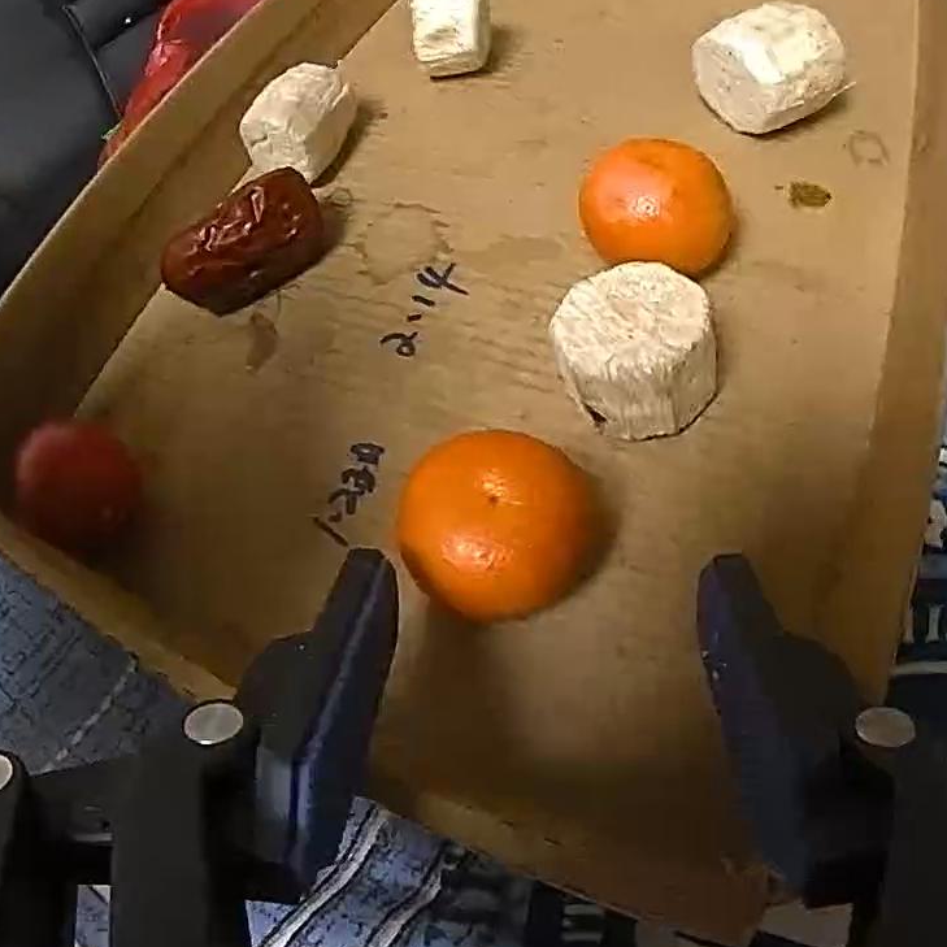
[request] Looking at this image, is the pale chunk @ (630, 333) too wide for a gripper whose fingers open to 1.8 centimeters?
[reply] yes
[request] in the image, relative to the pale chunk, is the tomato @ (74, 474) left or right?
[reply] left
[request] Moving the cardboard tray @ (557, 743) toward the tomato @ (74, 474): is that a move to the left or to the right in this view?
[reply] left
